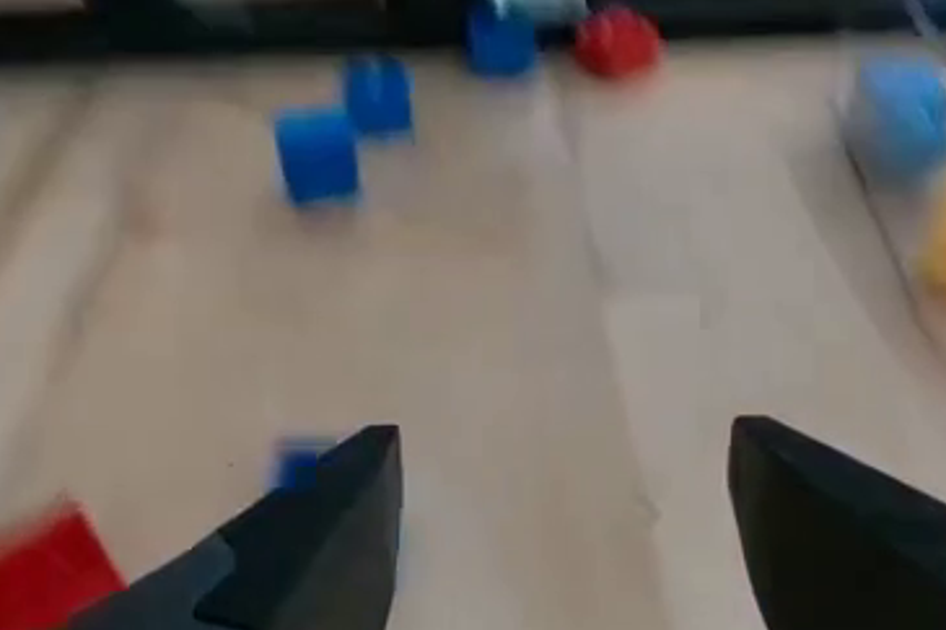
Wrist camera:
Someone meant to say 'the right one' of the small blue block seen at (312, 130) and the red block seen at (42, 571), as the camera sees them, but said 'the left one' by mistake. Which did they intend, the red block seen at (42, 571) or the small blue block seen at (312, 130)? Return JSON.
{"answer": "the small blue block"}
If one sentence says the red block seen at (42, 571) is not left of centre and another says the red block seen at (42, 571) is not right of centre, which sentence is correct, the second or the first? Return JSON.
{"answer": "the second"}
If objects in the photo were listed from top to bottom, which of the small blue block seen at (312, 130) or the red block seen at (42, 571) would come earlier? Return JSON.
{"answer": "the small blue block"}
